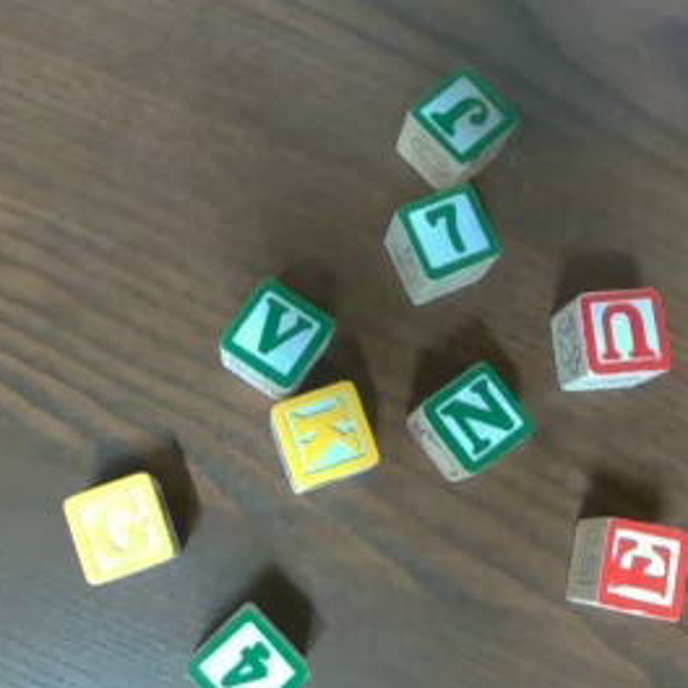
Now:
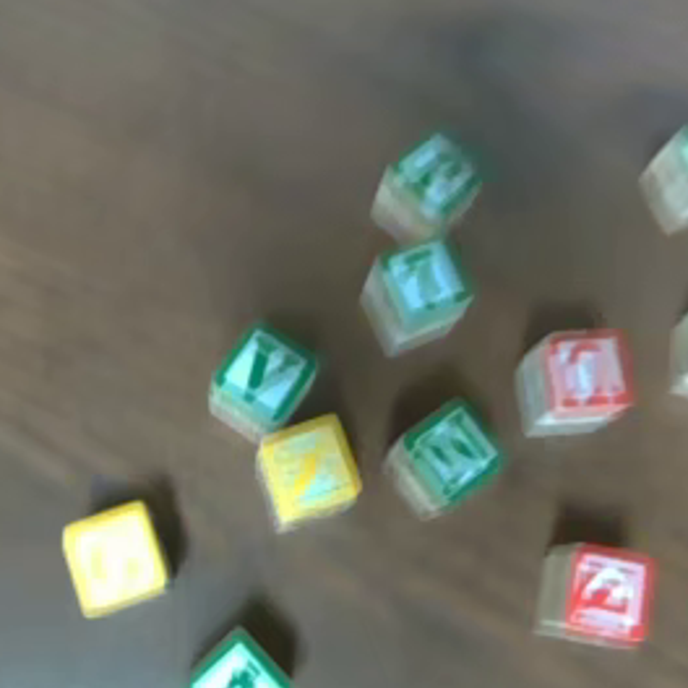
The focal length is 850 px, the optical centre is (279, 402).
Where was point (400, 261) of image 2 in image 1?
[421, 215]
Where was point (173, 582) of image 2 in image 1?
[181, 554]
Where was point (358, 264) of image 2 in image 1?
[376, 216]
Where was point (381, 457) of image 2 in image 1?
[400, 424]
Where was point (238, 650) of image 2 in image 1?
[248, 628]
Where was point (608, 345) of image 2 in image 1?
[644, 306]
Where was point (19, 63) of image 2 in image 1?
[15, 3]
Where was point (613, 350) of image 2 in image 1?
[650, 311]
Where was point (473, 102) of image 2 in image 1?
[501, 40]
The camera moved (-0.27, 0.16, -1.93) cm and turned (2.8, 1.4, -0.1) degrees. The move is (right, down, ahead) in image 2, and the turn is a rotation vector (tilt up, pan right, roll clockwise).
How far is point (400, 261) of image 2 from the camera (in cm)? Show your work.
In image 1: (421, 215)
Lens distortion: small
Without the rotation = (421, 215) rotated by (-2.8, -1.4, 0.1) degrees = (399, 259)
Disparity in y = 259 - 261 = -2 px, too small to triangulate
Estimated depth ≈ 32.7 cm
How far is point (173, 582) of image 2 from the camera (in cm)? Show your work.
In image 1: (181, 554)
Lens distortion: small
Without the rotation = (181, 554) rotated by (-2.8, -1.4, 0.1) degrees = (158, 598)
Disparity in y = 598 - 582 = 16 px
Pixels from centre = 598 - 402 = 196 px
Depth = (focal length * move down - pixels from centre * move ahead) / disparity = (850 * 0.16 - 196 * (-1.93)) / 16 = (136 - (-378.28)) / 16 = 514.28 / 16 = 32.1 cm
